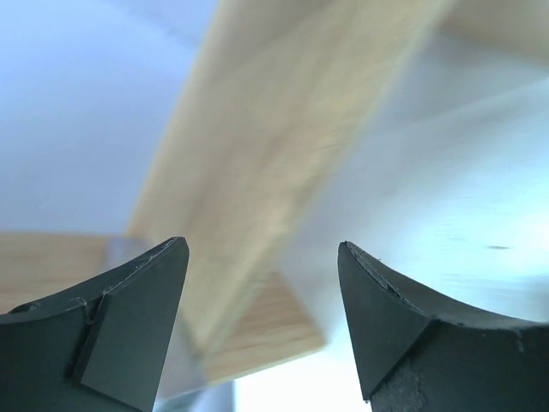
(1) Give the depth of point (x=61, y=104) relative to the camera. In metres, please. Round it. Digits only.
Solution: 0.45
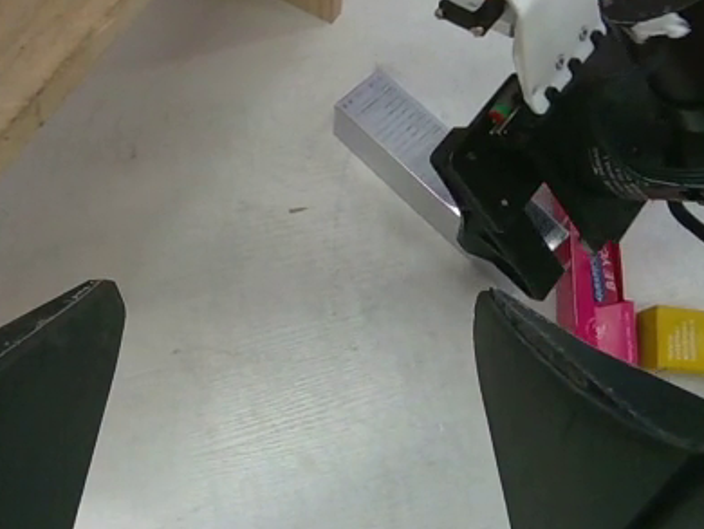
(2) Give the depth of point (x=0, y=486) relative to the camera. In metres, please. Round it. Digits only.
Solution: 0.10
